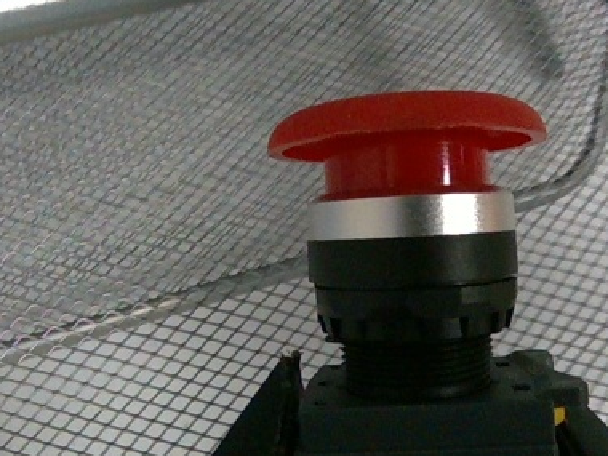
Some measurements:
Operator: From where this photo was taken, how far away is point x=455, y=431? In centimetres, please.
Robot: Roughly 7.6 cm.
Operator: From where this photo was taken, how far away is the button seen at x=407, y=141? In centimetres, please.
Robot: Roughly 8.0 cm.
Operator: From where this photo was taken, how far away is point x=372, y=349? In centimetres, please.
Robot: Roughly 8.1 cm.
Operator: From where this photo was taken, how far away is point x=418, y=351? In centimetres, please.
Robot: Roughly 7.9 cm.
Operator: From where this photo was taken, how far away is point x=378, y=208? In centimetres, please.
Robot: Roughly 7.8 cm.
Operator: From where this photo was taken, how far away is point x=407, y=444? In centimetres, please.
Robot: Roughly 7.6 cm.
